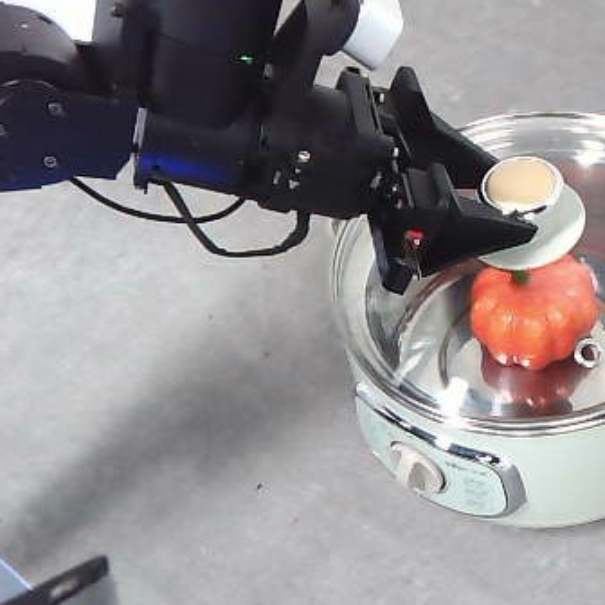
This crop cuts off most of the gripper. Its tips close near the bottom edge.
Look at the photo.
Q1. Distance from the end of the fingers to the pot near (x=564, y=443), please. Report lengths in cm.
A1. roughly 31.0cm

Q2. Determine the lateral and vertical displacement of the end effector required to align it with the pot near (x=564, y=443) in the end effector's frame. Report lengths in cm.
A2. 8.7cm to the right, 9.4cm down

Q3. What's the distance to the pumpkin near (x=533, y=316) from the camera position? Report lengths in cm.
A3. roughly 50.6cm

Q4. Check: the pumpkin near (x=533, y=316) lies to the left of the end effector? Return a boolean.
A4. false

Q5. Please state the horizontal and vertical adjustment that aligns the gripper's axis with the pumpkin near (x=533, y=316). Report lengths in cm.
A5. 8.4cm to the right, 4.9cm down

